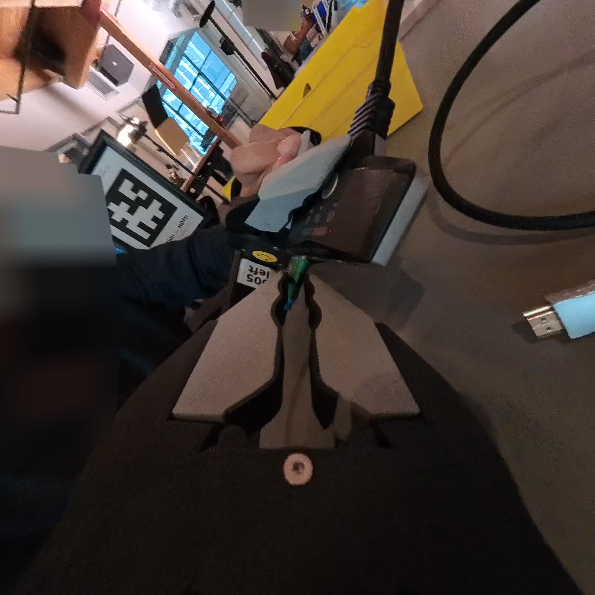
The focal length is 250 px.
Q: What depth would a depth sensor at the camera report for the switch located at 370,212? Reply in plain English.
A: Depth: 97 millimetres.
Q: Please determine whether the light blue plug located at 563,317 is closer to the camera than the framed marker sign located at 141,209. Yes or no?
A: yes
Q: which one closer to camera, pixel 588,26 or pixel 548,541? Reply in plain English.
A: I'd say pixel 548,541.
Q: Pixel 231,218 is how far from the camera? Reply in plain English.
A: Close to 193 millimetres.
